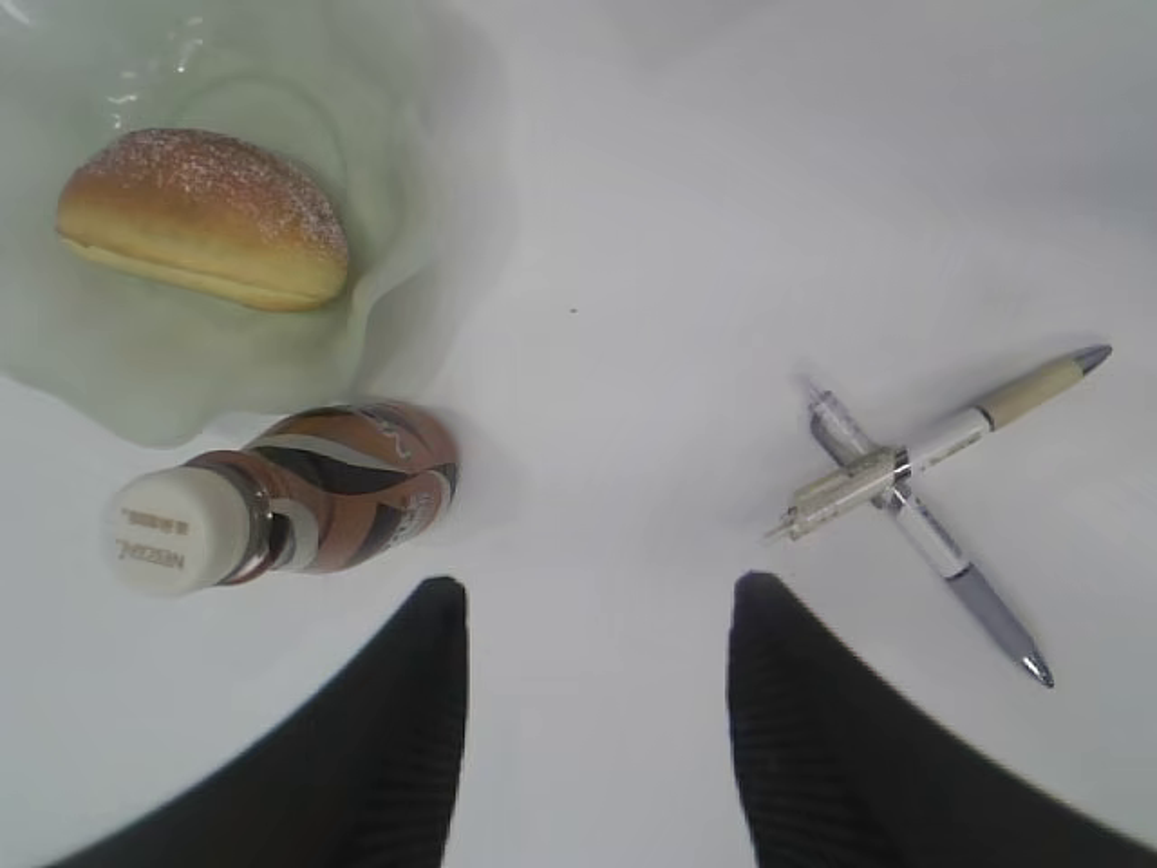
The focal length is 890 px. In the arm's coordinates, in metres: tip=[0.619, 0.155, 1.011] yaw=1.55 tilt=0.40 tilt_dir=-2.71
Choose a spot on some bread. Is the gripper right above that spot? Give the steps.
Bread: pixel (194, 208)
Going straight down, the gripper lands at: (695, 475)
Error right in the image ≈ -0.179 m
Error up in the image ≈ 0.099 m
Image right, in the arm's axes = (cos(yaw), sin(yaw)) = (cos(1.55), sin(1.55)) = (0.021, 1.000)
Image up, in the arm's axes = (-sin(yaw), cos(yaw)) = (-1.000, 0.021)
Move = error right × image right + error up × image up = -0.179 × (0.021, 1.000) + 0.099 × (-1.000, 0.021) = (-0.103, -0.177) m
New position = tip + move = (0.619, 0.155) + (-0.103, -0.177) = (0.516, -0.022) m
Distance to move = √((-0.103)² + (-0.177)²) = 0.205 m
Lined up (within 0.02 m)? 0.205 ≥ 0.02, so no
